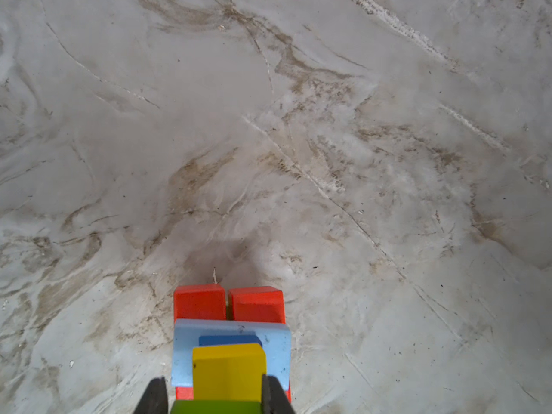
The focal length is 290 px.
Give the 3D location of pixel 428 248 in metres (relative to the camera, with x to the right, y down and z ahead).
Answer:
(0.113, 0.032, 0.251)

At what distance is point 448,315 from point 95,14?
1.121ft

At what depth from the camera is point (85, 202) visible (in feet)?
0.609

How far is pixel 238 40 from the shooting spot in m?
0.235

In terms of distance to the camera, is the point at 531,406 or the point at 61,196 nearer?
the point at 61,196

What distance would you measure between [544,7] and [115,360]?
17.18 inches

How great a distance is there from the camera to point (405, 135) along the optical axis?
260 millimetres

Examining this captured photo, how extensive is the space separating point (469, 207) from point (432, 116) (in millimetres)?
73

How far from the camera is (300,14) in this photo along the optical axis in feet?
0.828

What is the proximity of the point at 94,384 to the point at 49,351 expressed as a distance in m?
0.037

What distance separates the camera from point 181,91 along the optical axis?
217mm

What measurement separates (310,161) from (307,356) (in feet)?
0.444

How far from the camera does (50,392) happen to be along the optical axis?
0.161 m

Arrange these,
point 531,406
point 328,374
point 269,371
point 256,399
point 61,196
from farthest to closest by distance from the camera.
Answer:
1. point 531,406
2. point 328,374
3. point 61,196
4. point 269,371
5. point 256,399

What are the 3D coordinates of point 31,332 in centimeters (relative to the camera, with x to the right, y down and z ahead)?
(-16.5, 7.9, 16.3)

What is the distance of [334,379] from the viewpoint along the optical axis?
0.707ft

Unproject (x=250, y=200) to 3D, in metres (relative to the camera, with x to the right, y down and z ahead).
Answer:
(-0.021, -0.004, 0.218)

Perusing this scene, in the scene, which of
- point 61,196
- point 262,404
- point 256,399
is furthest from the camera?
point 61,196

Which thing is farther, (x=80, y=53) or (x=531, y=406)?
(x=531, y=406)

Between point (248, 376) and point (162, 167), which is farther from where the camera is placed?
point (162, 167)

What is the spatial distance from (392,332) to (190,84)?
230 mm

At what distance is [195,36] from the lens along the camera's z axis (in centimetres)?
22.6

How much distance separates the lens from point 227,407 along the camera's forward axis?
8.1 centimetres
